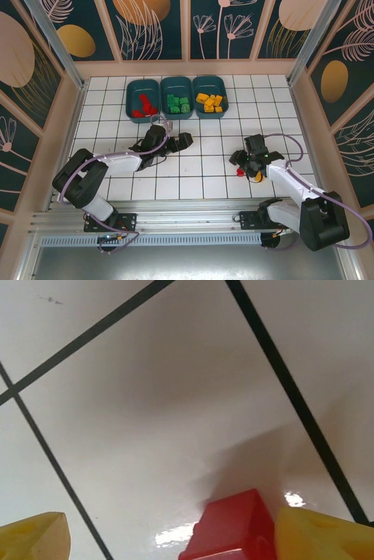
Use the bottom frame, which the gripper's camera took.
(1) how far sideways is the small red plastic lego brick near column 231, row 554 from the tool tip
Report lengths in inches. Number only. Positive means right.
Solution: +0.6
